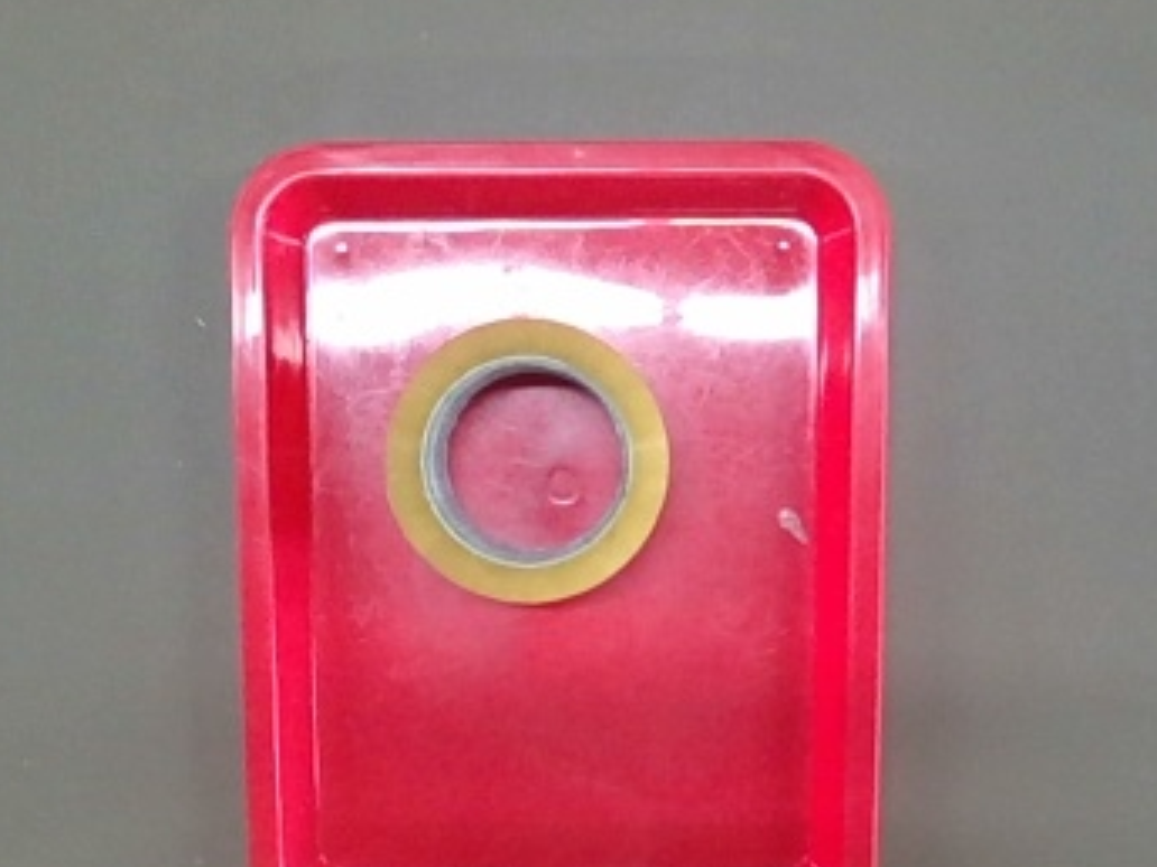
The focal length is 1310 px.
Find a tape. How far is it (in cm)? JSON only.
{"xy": [529, 458], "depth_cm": 55.9}
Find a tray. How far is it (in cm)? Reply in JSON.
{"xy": [570, 764], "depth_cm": 57.3}
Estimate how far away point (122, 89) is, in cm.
54.5
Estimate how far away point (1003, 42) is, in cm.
54.0
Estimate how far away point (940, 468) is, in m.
0.559
